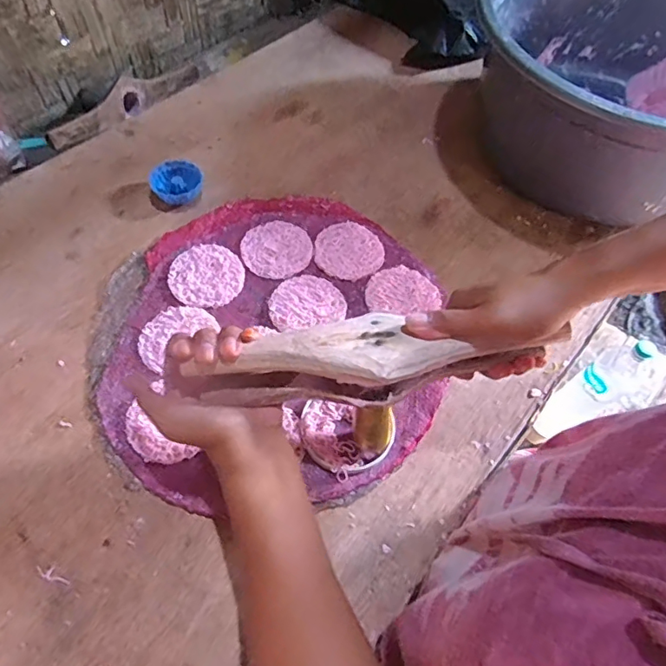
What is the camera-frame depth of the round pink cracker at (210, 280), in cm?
56.8
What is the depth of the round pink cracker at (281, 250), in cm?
59.3
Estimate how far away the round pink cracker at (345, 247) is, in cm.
60.0
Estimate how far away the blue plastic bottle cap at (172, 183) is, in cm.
63.5
